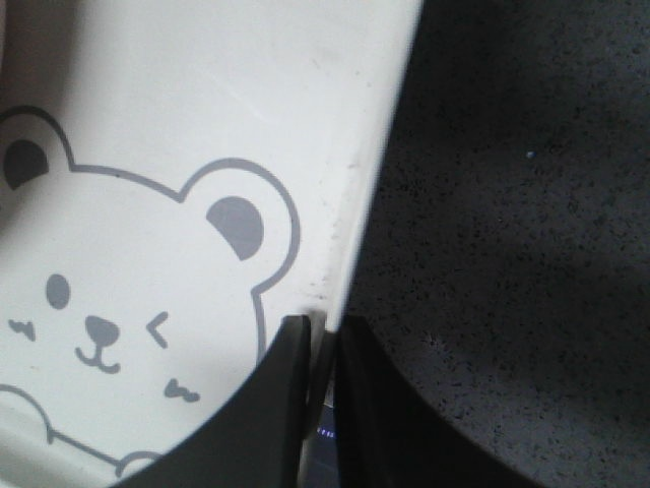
[request] Quick one: depth of the spot at pixel x=310, y=70?
a: 0.120m b: 0.196m
[reply] a
[request] what is distance of the spot at pixel x=348, y=257 to the camera
a: 0.080m b: 0.121m
[reply] b
[request] Guess how far the spot at pixel x=612, y=301 is from the lens.
a: 0.345m b: 0.199m
[reply] b
[request] What's the camera depth reading for the spot at pixel x=246, y=139?
a: 0.298m b: 0.081m c: 0.125m d: 0.193m
[reply] c
[request] The spot at pixel x=616, y=115 is how far from the camera?
a: 0.054m b: 0.129m c: 0.083m d: 0.200m
[reply] d
